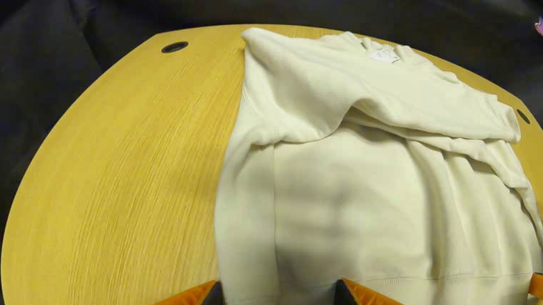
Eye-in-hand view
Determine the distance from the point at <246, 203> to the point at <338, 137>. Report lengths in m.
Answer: The direct distance between the point at <246, 203> and the point at <338, 137> works out to 0.103 m.
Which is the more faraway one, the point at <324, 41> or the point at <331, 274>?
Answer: Between the point at <331, 274> and the point at <324, 41>, the one that lies farther from the camera is the point at <324, 41>.
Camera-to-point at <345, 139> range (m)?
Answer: The point at <345, 139> sits 0.196 m from the camera.
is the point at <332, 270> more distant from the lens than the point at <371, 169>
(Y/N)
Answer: N.
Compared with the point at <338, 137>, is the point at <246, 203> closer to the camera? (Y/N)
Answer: Y.
